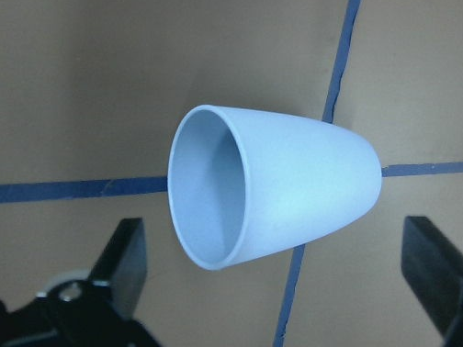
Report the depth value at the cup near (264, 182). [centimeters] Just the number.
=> 18
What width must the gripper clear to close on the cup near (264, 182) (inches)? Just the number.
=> 3
